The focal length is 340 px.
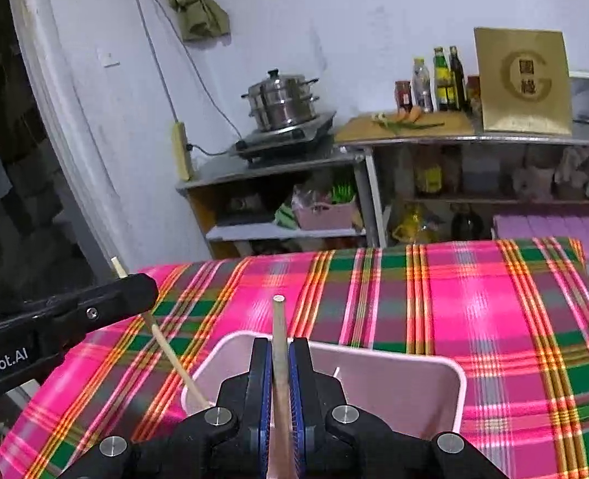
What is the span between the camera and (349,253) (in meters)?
0.514

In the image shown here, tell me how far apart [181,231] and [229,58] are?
33.16 inches

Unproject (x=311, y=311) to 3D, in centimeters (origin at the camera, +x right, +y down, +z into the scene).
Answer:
(2.2, 9.0, 41.9)

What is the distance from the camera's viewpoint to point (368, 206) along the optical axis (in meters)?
1.094

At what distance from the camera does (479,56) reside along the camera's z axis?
743 mm

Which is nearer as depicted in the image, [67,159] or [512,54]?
[512,54]

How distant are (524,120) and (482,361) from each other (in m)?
0.830

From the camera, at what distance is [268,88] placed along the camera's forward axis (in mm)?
1126

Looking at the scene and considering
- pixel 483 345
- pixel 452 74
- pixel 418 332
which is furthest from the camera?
pixel 452 74

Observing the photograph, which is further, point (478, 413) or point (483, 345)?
point (483, 345)

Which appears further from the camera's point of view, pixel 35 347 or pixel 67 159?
pixel 67 159

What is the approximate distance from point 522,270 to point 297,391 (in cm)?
41.4

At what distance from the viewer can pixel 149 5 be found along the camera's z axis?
41.84 inches

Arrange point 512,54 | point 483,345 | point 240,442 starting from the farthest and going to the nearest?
point 512,54
point 483,345
point 240,442

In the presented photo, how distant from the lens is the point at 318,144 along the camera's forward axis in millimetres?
1157

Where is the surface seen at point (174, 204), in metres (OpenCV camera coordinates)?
(-0.468, -0.141, 1.263)

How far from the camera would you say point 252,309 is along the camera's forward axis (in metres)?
0.451

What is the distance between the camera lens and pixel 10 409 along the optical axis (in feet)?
2.260

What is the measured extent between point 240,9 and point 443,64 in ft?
2.949

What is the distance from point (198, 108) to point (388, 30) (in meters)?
0.867

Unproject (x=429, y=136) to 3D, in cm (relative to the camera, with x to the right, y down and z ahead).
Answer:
(38.7, -29.8, 88.4)

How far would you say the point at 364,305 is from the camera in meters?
0.405

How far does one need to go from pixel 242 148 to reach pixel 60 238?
2.358 m
